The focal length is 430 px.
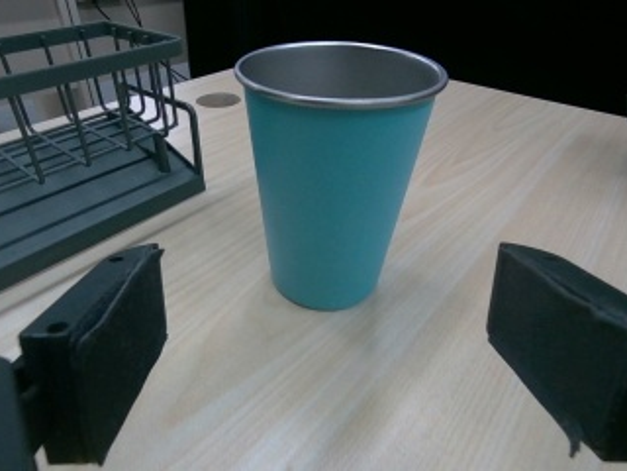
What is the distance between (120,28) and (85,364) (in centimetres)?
28.6

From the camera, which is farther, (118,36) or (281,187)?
(118,36)

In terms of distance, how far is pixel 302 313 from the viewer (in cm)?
21.5

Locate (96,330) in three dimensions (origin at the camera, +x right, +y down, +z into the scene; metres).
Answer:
(-0.035, 0.015, 0.067)

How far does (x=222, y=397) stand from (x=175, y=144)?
10.29 inches

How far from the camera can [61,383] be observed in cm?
6.3

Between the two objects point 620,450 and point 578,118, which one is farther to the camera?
point 578,118

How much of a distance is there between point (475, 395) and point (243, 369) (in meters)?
0.099

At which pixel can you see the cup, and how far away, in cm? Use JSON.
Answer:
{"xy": [336, 167], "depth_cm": 15.9}

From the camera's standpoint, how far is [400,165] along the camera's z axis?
0.169 meters

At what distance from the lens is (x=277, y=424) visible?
0.166 metres

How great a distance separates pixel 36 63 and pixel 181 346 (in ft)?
5.011

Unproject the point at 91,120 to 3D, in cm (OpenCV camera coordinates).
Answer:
(-16.0, -8.2, 29.7)

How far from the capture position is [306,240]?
0.187m

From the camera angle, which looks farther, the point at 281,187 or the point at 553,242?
the point at 553,242

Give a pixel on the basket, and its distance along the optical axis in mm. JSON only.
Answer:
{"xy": [16, 156], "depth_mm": 265}

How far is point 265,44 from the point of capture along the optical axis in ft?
4.731

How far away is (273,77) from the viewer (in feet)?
0.651

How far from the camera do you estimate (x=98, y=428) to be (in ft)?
0.225
